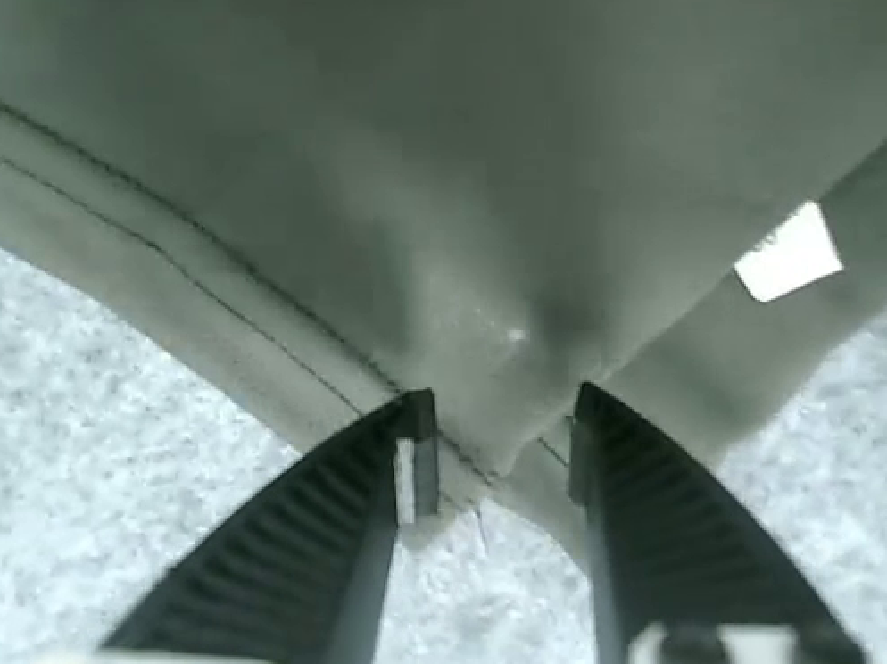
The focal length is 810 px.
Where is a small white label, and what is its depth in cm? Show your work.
Location: (787, 250)
Edge pixels: (738, 273), (828, 234)
Size in the image = √((828 - 738)² + (273 - 234)²) = 98 px
True size ≈ 1.5 cm
Distance = focal length · true size / size in the image = 810 · 1.5 / 98 = 12.4 cm
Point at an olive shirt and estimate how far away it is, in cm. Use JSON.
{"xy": [452, 113], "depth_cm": 12.5}
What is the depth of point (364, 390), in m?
0.136
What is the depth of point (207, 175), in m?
0.128
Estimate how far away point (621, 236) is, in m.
0.130
